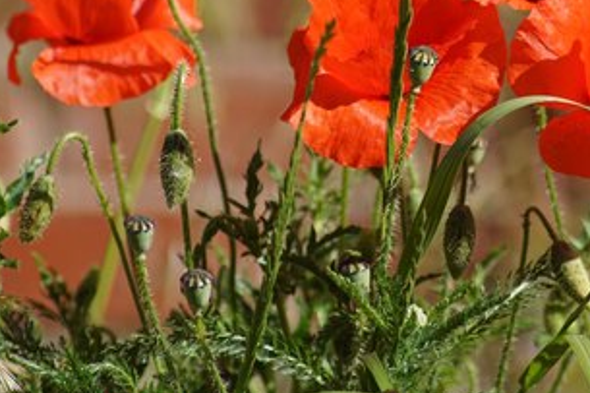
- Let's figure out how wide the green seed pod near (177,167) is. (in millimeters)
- about 10 millimeters
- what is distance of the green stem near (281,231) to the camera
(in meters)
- about 0.764 meters
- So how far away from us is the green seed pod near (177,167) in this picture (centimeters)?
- about 83.2 centimeters
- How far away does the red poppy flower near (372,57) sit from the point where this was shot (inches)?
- about 33.7 inches
